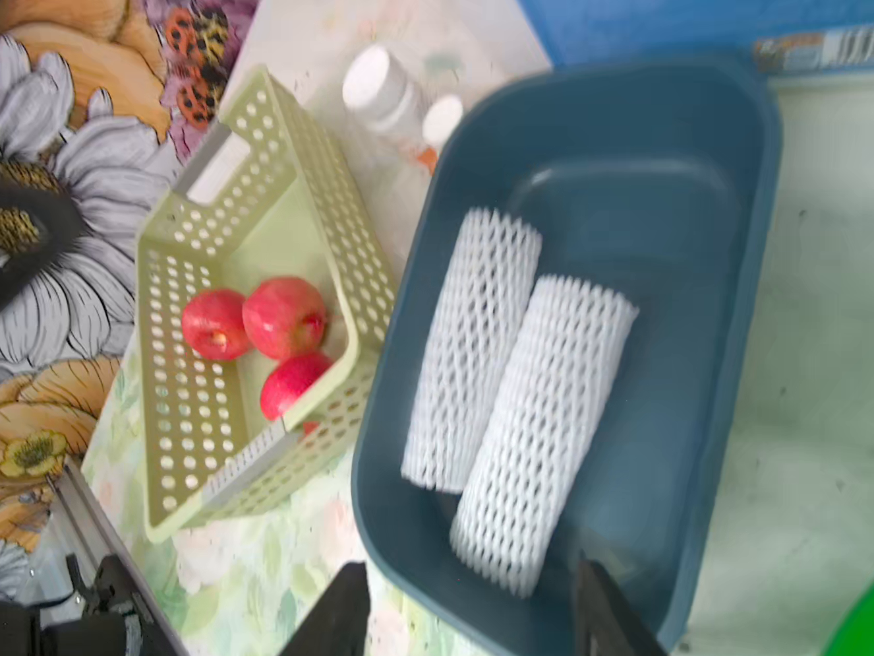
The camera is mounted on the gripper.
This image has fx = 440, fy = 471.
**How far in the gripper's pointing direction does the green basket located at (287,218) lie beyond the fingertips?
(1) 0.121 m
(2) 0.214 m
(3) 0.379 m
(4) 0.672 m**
(3)

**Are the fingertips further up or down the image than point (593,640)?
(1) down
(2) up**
(2)

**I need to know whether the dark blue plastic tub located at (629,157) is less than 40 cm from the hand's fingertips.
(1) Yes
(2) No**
(1)

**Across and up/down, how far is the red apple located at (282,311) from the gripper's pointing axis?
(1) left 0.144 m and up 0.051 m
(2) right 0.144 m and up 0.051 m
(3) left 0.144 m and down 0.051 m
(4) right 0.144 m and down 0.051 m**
(3)

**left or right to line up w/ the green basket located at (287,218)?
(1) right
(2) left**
(2)

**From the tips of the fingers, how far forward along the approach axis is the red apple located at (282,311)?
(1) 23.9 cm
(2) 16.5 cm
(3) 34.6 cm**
(1)

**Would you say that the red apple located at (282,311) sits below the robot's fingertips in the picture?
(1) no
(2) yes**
(1)

